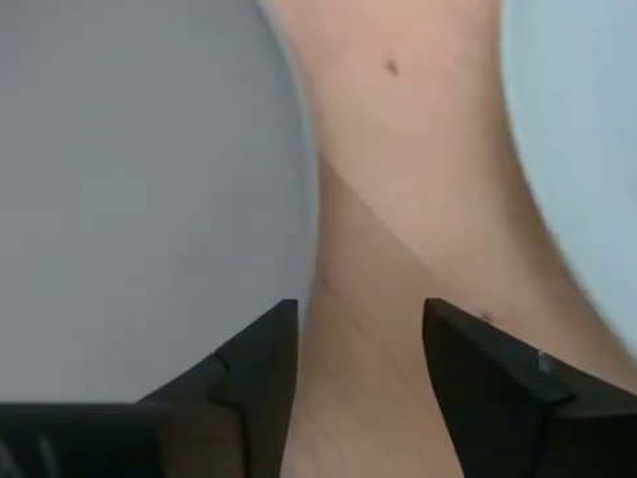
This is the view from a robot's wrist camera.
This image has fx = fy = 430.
How far laterally do the gripper fingers have to travel to be aligned with the light blue plate located at (635, 158)? Give it in inches. Roughly is fine.
Roughly 3 in to the right for the light blue plate located at (635, 158).
Up or down, going by the wrist camera, to point the end effector at the light blue plate located at (635, 158)?
Shift up.
